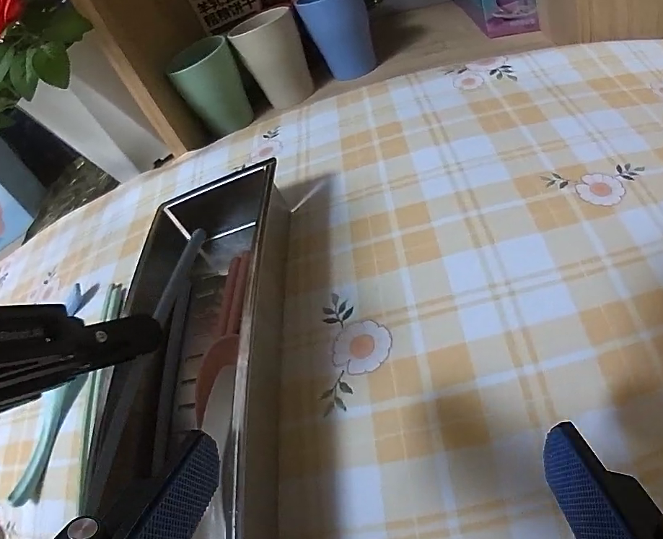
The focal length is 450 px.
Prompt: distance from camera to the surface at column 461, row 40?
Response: ~18.1 inches

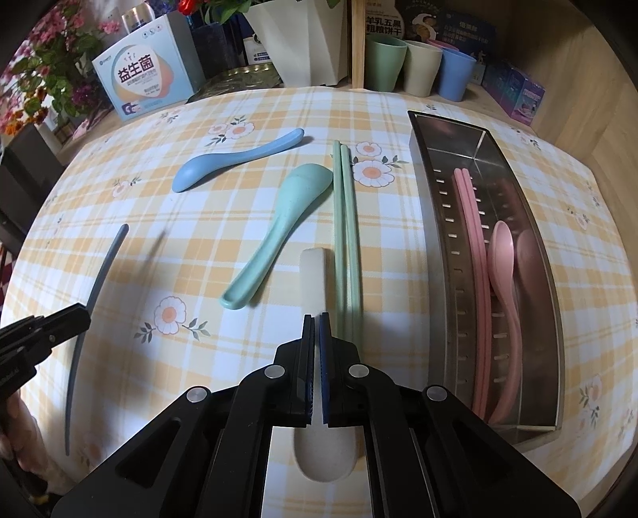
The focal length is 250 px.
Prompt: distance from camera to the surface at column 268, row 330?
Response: ~5.9 inches

